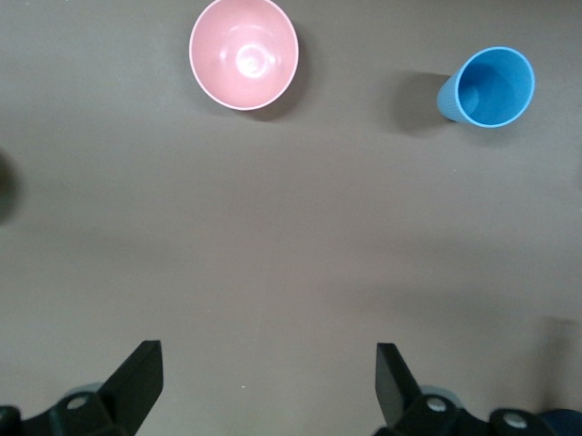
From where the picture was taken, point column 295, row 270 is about 55.3 centimeters away.
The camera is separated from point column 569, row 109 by 47.9 centimeters.
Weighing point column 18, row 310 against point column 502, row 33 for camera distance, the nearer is point column 502, row 33.
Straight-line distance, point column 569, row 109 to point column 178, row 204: 56.2 centimeters.
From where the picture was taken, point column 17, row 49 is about 51.8 centimeters away.
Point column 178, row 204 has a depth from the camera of 54.7 centimeters.
